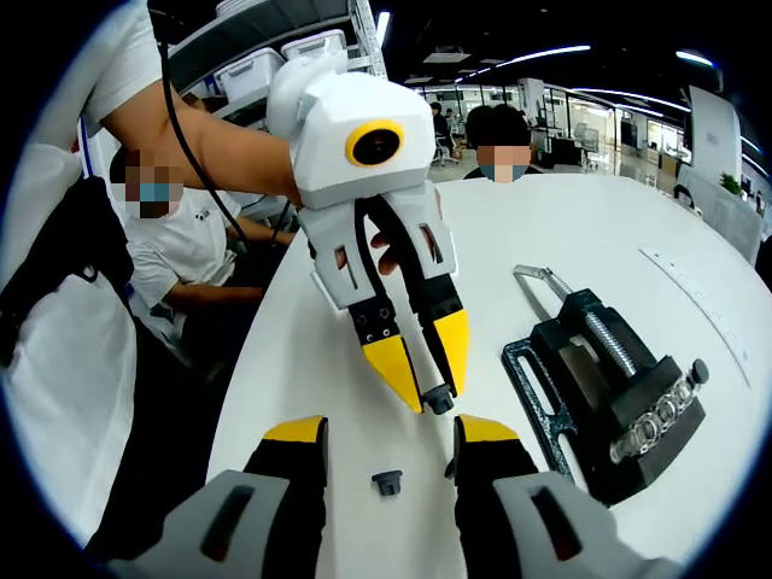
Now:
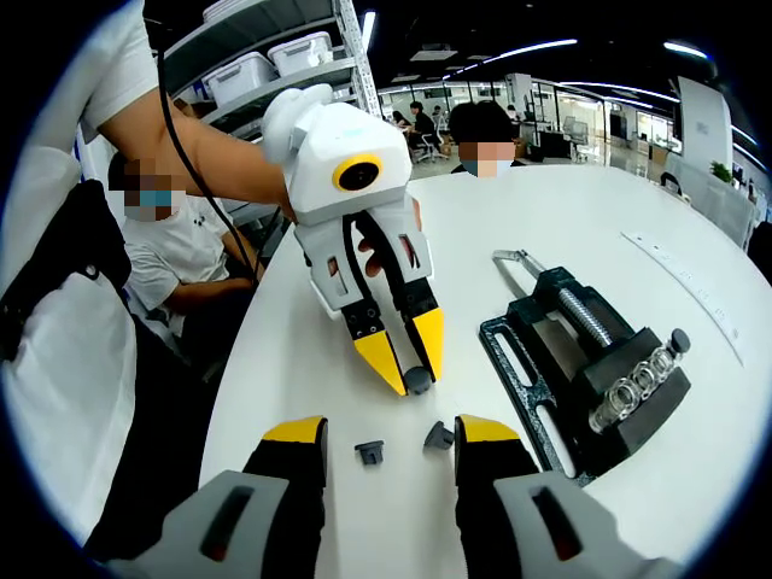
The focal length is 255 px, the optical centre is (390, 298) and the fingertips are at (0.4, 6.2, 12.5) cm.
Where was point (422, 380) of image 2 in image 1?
[441, 395]
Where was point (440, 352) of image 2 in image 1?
[464, 362]
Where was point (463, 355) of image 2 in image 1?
[484, 374]
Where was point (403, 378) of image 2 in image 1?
[419, 391]
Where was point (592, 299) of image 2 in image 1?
[616, 323]
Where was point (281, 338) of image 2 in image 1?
[287, 344]
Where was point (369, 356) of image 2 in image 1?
[381, 365]
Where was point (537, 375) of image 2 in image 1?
[560, 403]
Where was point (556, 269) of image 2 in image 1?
[583, 291]
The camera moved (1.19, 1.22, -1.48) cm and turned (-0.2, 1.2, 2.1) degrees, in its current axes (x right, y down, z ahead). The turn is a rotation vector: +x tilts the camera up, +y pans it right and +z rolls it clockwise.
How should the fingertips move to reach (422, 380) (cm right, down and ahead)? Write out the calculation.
Match in image 1: (441, 395)
Lens distortion: too large to triangulate
Depth by eye ~ 16.1 cm
Right of the camera ~ 2.1 cm
Down from the camera ~ 5.4 cm
From the fingertips = (right, down, depth) - fingertips = (2.1, 5.4, 16.1) - (0.4, 6.2, 12.5) = (1.7, -0.8, 3.6) cm
Would closing now pinch that exact spot? no
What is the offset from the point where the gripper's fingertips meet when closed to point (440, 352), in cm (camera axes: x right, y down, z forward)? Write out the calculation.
Match in image 1: (464, 362)
Lens distortion: too large to triangulate
Depth by eye ~ 16.7 cm
Right of the camera ~ 3.4 cm
Down from the camera ~ 3.7 cm
From the fingertips = (right, down, depth) - fingertips = (3.4, 3.7, 16.7) - (0.4, 6.2, 12.5) = (3.0, -2.5, 4.2) cm
Would closing now pinch that exact spot? no
